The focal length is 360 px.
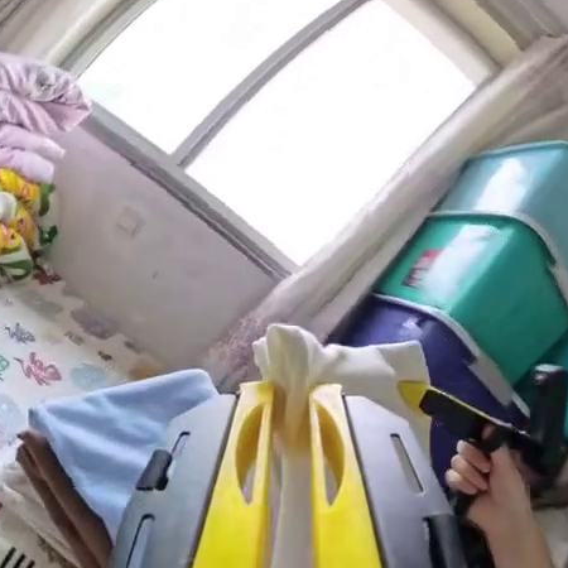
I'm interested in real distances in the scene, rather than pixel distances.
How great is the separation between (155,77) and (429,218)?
1.122 metres

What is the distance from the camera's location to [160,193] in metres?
1.085

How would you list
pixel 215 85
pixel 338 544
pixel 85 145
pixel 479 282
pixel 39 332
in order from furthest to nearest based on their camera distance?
1. pixel 215 85
2. pixel 85 145
3. pixel 39 332
4. pixel 479 282
5. pixel 338 544

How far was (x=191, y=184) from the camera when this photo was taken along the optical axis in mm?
1145

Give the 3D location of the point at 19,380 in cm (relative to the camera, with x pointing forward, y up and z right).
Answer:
(57.5, -15.9, -53.1)

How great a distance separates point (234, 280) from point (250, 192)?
1.155 feet

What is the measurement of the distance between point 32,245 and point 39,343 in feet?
1.139

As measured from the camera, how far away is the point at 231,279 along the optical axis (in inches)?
42.61

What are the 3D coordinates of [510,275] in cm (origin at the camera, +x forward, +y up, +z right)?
(58.4, 3.5, 41.5)

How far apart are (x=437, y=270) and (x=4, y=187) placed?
0.999 meters

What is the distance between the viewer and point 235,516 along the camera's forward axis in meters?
0.064

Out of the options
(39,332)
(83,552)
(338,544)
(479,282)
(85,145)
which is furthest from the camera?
(85,145)

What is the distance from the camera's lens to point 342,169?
4.079 feet

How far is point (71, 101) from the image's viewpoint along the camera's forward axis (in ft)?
2.561

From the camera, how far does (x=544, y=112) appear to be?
94.1 cm

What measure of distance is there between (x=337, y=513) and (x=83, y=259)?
48.06 inches

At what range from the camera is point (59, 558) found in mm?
309

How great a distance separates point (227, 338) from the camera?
3.296ft

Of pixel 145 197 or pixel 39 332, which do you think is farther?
pixel 145 197

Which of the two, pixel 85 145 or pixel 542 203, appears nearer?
pixel 542 203

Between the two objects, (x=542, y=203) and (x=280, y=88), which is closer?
(x=542, y=203)

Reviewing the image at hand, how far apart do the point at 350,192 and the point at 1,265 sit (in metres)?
1.103

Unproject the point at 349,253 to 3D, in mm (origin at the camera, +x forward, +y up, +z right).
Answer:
(905, 82, 164)
